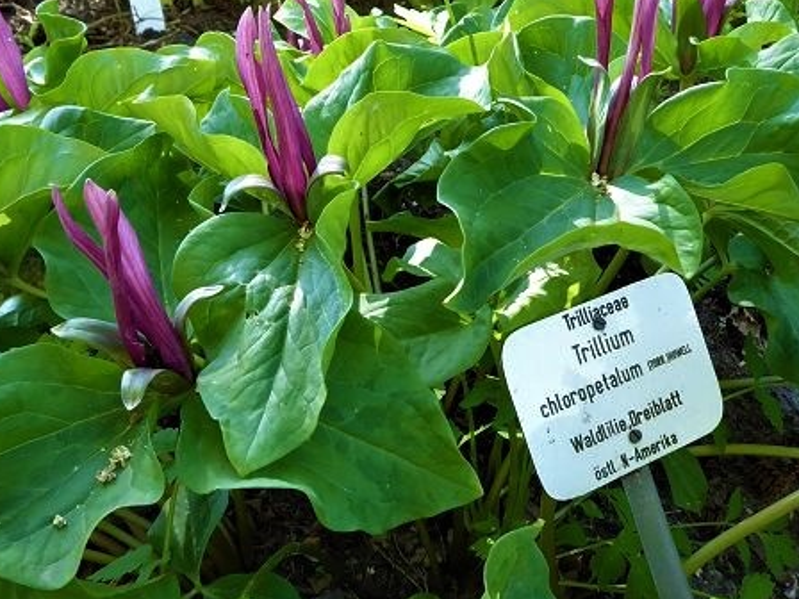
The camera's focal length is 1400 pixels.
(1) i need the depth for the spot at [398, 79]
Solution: Its depth is about 24.8 inches.
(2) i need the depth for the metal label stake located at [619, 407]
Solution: Its depth is about 23.6 inches.
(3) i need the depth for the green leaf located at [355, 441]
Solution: Its depth is about 22.2 inches.
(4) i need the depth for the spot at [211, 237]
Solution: Its depth is about 22.8 inches.
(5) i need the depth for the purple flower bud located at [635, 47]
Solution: Its depth is about 23.3 inches.
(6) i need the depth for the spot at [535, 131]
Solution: Its depth is about 23.9 inches.
